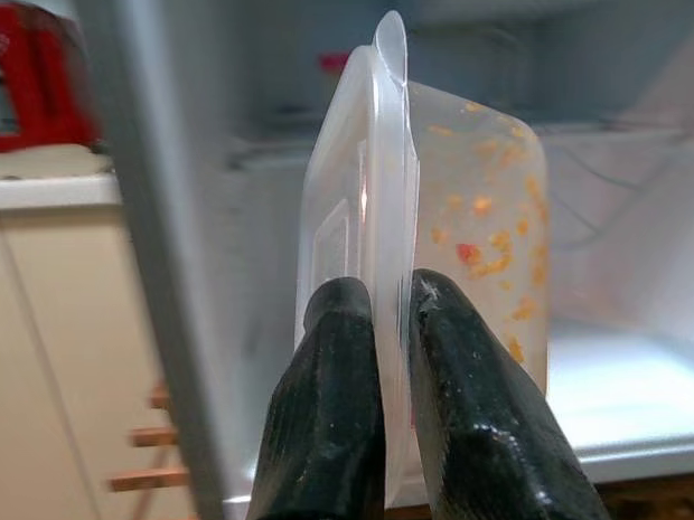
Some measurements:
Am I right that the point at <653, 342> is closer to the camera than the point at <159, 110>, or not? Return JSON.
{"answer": false}
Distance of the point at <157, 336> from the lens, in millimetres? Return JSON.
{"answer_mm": 210}
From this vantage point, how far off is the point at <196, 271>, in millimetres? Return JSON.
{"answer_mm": 205}
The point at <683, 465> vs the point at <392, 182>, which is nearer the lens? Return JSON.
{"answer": "point at <392, 182>"}
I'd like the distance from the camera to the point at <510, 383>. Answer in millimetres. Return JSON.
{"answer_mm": 62}
